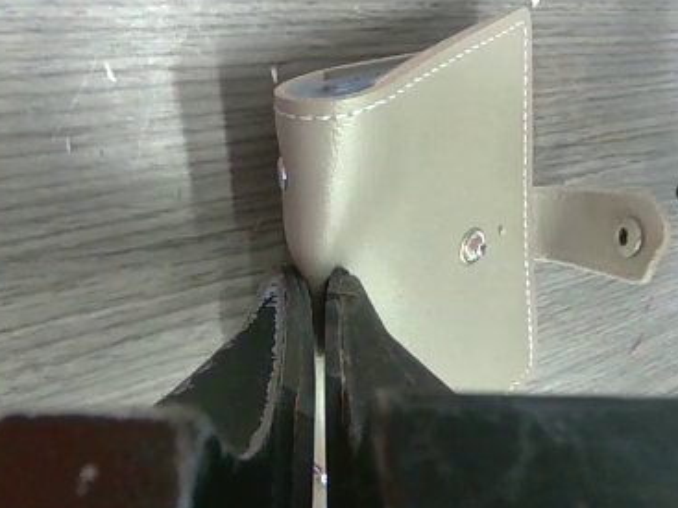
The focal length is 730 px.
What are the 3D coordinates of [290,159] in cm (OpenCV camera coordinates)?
(-0.9, -1.7, 13.2)

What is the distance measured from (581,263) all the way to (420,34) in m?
0.07

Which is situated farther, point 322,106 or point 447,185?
point 447,185

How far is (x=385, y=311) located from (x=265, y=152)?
0.04 m

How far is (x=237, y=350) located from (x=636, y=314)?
197 mm

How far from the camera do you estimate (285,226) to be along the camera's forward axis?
5.51 inches

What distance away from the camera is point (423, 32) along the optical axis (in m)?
0.17

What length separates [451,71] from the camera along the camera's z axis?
0.14 meters

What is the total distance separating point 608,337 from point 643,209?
0.308 feet

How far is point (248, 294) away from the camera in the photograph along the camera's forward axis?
0.16 meters

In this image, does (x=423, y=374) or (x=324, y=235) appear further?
(x=324, y=235)

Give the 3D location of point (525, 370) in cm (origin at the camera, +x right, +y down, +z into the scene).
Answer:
(5.3, 3.3, 21.0)

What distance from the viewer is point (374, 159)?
0.14 m

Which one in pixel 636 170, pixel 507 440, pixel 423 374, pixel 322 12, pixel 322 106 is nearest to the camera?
pixel 507 440

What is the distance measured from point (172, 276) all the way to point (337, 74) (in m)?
0.05

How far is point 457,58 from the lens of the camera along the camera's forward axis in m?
0.15

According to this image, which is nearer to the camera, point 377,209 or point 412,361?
point 412,361

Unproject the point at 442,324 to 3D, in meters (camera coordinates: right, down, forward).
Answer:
(0.025, 0.017, 0.175)

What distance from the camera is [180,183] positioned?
145mm

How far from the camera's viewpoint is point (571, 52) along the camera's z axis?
200 millimetres

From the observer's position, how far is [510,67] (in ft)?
0.53

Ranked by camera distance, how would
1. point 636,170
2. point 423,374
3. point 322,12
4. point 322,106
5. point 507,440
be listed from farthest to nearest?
point 636,170 → point 322,12 → point 322,106 → point 423,374 → point 507,440

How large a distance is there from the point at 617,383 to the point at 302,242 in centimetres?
17.3
